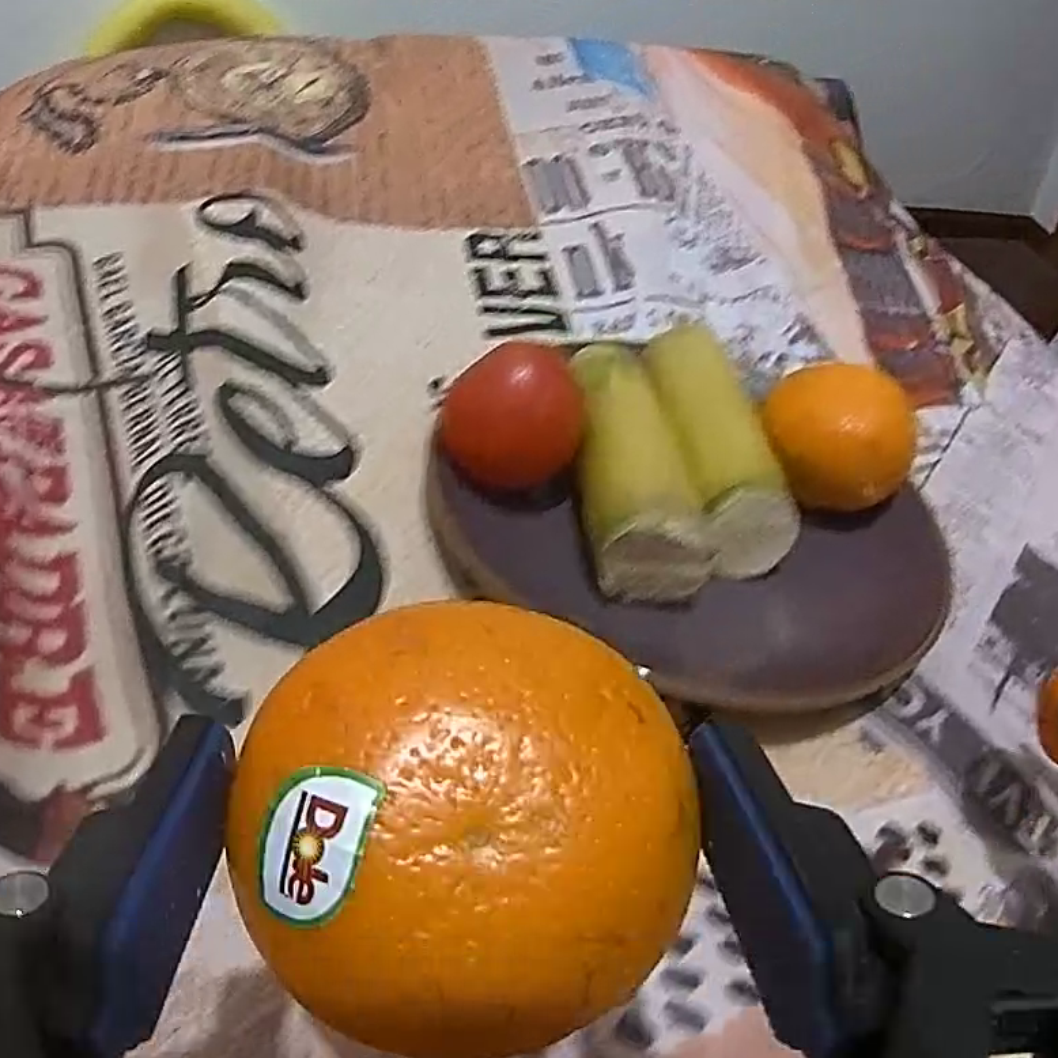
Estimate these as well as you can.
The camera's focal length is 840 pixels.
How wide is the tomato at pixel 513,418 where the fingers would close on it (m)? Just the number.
0.049
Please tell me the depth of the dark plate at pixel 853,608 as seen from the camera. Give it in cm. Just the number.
26.4
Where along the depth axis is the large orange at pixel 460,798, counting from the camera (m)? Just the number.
0.092
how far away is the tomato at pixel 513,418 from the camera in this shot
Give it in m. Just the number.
0.263
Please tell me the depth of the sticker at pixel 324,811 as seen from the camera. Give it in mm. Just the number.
93
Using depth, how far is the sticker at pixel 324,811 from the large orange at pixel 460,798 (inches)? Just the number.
0.6
